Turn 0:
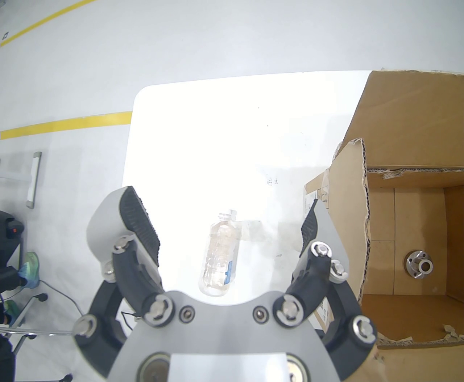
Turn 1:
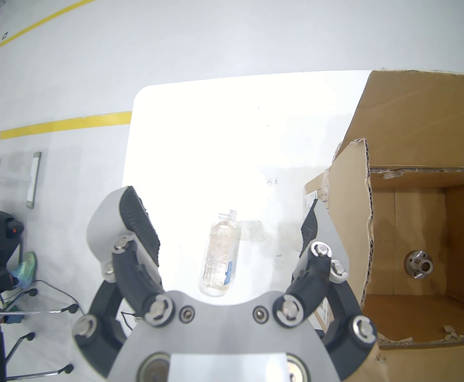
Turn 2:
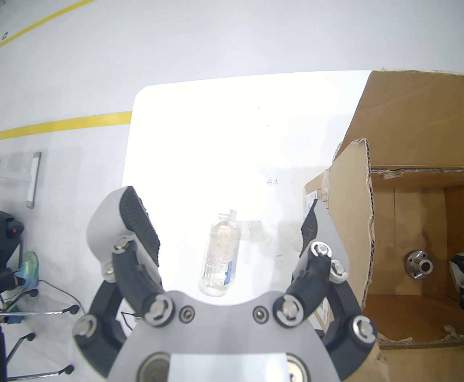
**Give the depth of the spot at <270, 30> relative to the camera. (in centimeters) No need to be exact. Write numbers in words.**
one hundred ten centimetres

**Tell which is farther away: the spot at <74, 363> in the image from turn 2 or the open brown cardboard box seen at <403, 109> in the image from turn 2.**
the spot at <74, 363> in the image from turn 2

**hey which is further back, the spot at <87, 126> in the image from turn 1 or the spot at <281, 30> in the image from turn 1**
the spot at <87, 126> in the image from turn 1

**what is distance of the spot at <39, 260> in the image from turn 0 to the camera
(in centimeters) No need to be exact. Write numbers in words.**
one hundred twenty-four centimetres

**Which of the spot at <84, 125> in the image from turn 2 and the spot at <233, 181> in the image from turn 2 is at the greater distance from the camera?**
the spot at <84, 125> in the image from turn 2

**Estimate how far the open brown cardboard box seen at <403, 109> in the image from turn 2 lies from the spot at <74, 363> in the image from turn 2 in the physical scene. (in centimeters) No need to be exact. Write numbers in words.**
two hundred five centimetres

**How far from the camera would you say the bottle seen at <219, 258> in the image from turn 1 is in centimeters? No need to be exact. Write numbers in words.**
forty-one centimetres

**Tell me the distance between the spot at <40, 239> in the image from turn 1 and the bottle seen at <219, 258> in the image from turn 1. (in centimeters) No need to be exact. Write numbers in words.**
one hundred seventy centimetres

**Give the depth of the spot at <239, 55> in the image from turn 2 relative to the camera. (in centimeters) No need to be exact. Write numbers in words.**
one hundred twelve centimetres

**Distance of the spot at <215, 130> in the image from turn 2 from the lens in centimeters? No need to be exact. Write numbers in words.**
forty-four centimetres

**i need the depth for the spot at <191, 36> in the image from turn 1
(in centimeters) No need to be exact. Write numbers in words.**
one hundred twenty centimetres

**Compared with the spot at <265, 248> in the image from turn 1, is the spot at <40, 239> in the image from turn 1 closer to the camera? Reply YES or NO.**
NO

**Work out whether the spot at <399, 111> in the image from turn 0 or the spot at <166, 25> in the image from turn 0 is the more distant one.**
the spot at <166, 25> in the image from turn 0

